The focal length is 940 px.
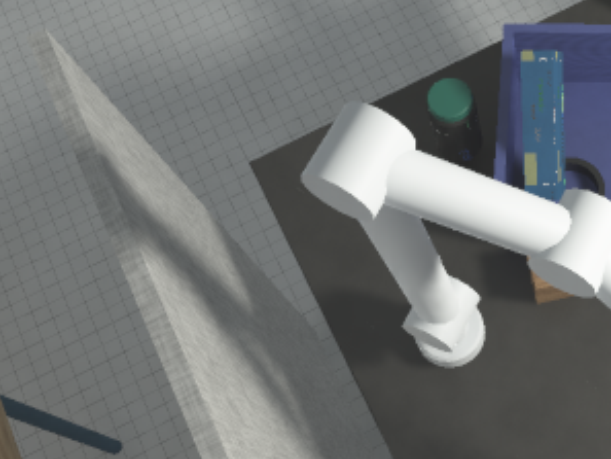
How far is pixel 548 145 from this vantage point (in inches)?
42.95

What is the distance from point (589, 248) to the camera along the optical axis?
2.499 ft

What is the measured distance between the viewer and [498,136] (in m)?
1.14

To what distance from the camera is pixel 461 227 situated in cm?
77.6

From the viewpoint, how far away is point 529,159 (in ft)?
3.62

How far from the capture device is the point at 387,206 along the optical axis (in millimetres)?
804

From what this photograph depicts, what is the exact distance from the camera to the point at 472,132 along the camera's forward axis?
3.977 ft

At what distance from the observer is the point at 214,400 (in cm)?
88.2

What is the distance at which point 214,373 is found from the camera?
93.8 cm
